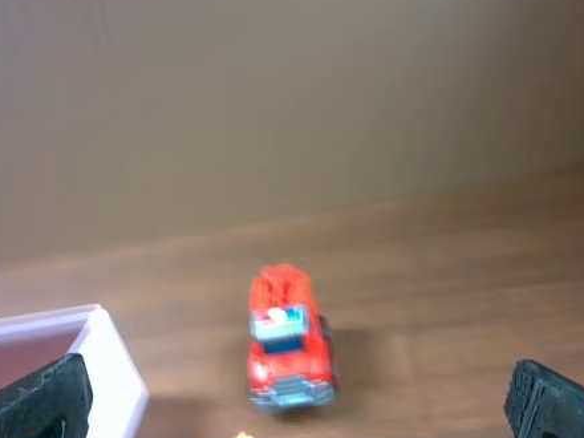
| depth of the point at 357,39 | 0.53 m. |
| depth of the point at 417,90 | 0.55 m. |
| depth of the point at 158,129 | 0.58 m. |
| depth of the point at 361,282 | 0.45 m. |
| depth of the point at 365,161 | 0.60 m. |
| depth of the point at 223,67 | 0.55 m. |
